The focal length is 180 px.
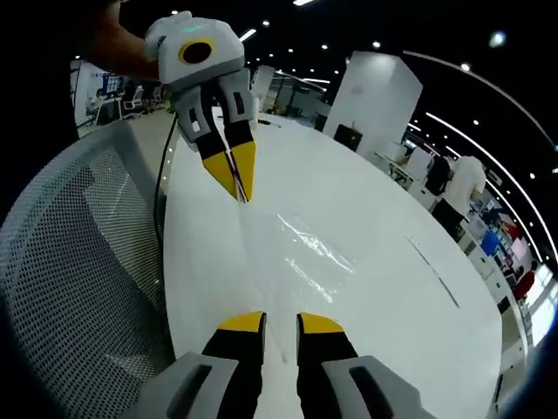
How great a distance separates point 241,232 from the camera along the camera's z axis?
0.266 meters

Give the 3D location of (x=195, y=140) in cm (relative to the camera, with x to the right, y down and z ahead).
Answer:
(-7.7, -7.2, 14.6)

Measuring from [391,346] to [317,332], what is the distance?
209mm

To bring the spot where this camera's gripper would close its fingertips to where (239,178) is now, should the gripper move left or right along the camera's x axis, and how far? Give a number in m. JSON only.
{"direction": "left", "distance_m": 0.047}

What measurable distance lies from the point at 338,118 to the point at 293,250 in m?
2.066

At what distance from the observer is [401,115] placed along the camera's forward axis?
1.504 meters

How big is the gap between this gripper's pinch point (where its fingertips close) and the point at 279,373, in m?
0.101

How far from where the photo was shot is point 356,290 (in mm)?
242

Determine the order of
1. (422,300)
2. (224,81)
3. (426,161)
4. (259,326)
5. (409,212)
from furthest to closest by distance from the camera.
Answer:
(426,161) → (409,212) → (422,300) → (224,81) → (259,326)

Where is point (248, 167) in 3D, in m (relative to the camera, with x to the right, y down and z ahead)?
(-0.027, -0.045, 0.154)

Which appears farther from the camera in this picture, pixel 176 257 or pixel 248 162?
pixel 176 257

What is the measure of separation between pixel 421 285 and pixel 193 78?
493mm

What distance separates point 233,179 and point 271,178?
25.8 cm

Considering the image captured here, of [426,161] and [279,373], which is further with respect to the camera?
[426,161]

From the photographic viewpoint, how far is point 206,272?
0.660ft

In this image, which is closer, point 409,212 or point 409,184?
point 409,212

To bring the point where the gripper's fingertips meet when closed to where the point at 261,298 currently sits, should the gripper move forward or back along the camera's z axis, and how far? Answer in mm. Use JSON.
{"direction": "forward", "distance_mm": 72}

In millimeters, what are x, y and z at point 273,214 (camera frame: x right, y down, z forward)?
(-11, -8, 315)

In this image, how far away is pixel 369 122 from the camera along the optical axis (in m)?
1.702

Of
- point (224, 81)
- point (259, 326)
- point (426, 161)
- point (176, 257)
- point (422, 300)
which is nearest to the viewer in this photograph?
point (259, 326)

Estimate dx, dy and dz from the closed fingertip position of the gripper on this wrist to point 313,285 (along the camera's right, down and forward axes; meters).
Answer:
(0.034, 0.034, 0.104)

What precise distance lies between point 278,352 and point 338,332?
11.6 centimetres

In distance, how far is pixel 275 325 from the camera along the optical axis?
179mm

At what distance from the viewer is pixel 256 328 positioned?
0.082 metres

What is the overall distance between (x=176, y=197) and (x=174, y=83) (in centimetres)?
20.2

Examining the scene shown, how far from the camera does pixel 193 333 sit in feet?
0.475

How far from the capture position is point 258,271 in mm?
225
